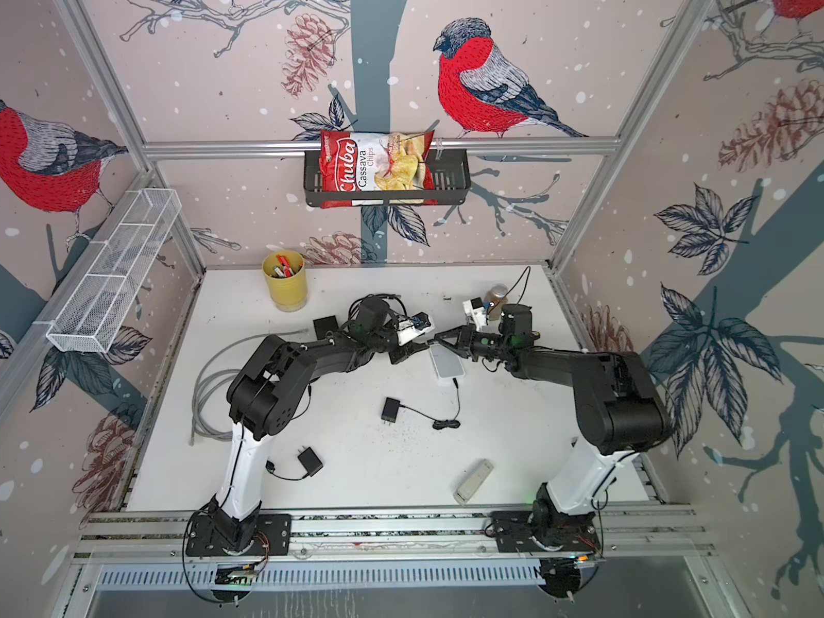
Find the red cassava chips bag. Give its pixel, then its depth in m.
(348, 160), 0.888 m
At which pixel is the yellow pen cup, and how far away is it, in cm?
(286, 278), 100.3 cm
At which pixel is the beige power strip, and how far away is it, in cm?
(480, 473), 79.0 cm
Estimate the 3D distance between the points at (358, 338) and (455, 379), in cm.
31.8
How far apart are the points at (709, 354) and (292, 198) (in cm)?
102.5
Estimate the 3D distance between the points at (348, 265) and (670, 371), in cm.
88.8
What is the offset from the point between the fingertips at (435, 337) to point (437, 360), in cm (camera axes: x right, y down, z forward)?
1.5, 6.4, 4.6
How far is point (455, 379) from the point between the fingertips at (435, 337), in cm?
12.4
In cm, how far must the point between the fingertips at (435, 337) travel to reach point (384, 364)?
15.2
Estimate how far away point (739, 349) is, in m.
0.664
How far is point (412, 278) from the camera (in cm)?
119.9
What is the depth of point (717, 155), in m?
0.690
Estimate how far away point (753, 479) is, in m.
0.655
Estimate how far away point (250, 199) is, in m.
1.089
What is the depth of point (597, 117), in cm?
90.8
